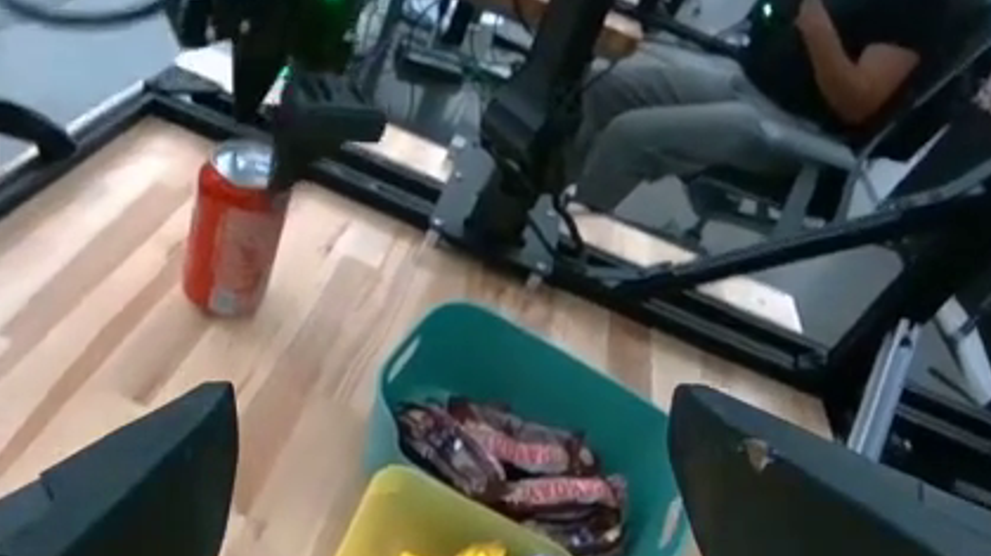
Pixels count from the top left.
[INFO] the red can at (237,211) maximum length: 5.2 inches
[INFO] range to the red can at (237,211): 20.5 inches
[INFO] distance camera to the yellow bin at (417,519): 17.6 inches
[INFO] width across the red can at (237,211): 2.4 inches
